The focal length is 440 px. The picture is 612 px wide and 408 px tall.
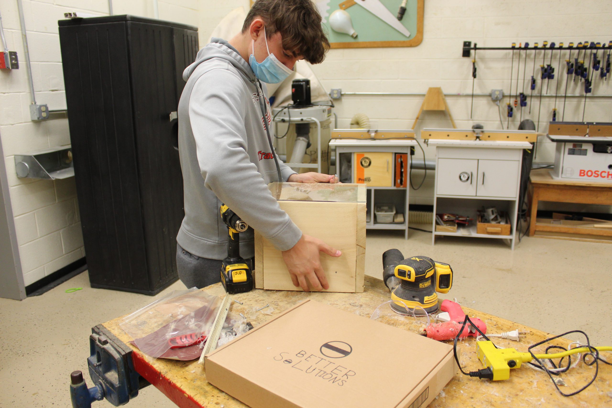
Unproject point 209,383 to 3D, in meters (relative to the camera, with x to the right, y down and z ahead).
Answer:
(-0.18, 0.33, 0.82)

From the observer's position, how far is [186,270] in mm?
1291

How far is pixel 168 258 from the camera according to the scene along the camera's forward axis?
2.79 meters

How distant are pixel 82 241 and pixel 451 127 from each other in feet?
10.3

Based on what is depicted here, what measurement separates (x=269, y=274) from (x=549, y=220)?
3261 millimetres

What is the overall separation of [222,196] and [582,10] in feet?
12.4

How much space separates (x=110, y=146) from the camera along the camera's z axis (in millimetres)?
2516

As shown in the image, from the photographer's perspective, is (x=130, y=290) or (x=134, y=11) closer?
(x=130, y=290)

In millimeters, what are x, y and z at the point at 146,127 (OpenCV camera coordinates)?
(-907, -438, 2512)

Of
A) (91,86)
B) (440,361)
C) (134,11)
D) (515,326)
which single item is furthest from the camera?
(134,11)

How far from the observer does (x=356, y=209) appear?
3.72 ft

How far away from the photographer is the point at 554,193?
3.41m

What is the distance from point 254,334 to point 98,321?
1856 mm

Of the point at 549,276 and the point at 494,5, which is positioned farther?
the point at 494,5

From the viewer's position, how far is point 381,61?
12.8ft

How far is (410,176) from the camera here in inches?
162

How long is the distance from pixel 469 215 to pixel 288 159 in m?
1.68

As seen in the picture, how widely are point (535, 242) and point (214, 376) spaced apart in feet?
10.8

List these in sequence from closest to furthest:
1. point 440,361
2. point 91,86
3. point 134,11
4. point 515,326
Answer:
point 440,361 < point 515,326 < point 91,86 < point 134,11

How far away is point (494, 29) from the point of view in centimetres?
367

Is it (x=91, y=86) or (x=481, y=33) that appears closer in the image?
(x=91, y=86)

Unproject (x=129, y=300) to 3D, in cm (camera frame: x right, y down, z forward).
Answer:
(-104, 57, 261)

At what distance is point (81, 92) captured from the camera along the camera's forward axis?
2.50 metres
